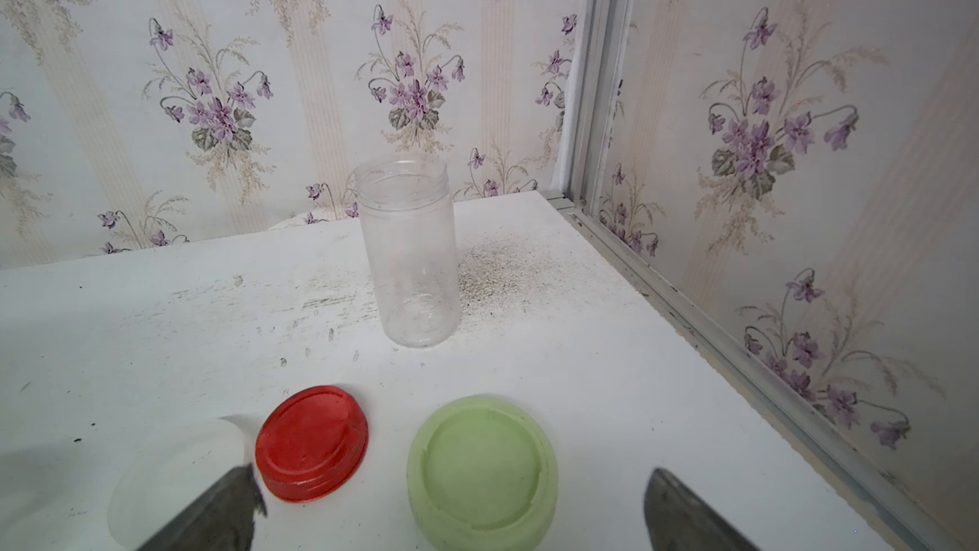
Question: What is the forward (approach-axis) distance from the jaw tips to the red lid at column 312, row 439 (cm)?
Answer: Around 9.3 centimeters

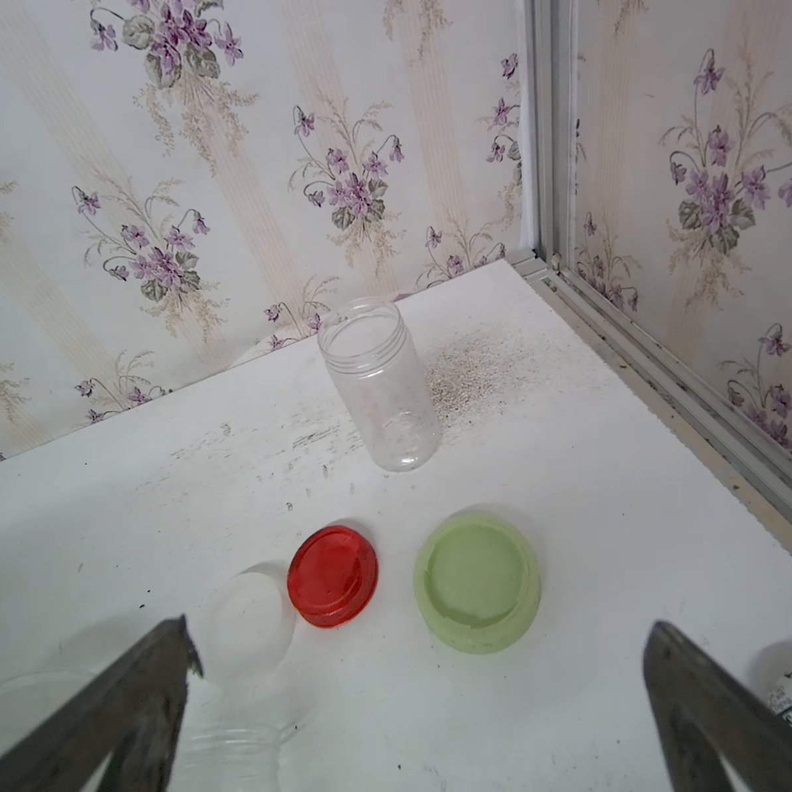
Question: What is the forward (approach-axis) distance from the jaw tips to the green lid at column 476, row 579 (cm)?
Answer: Around 14.5 centimeters

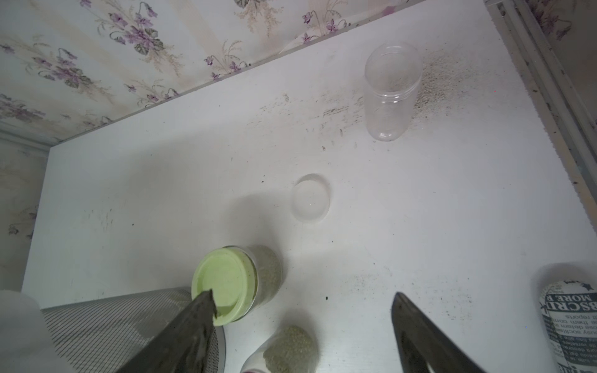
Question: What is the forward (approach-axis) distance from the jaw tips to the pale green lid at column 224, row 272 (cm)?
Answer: Around 12.0 centimeters

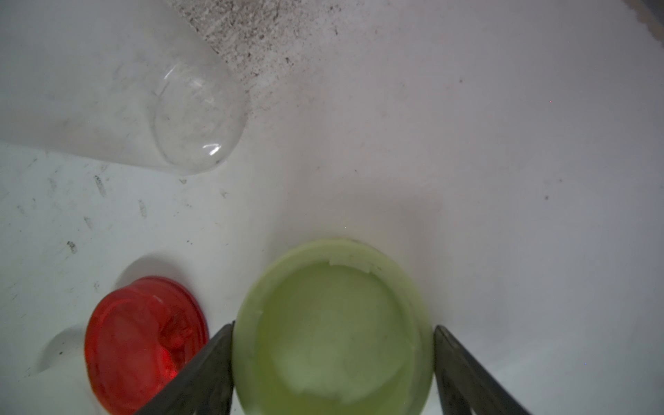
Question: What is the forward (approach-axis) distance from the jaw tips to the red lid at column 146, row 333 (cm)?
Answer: Around 1.2 centimeters

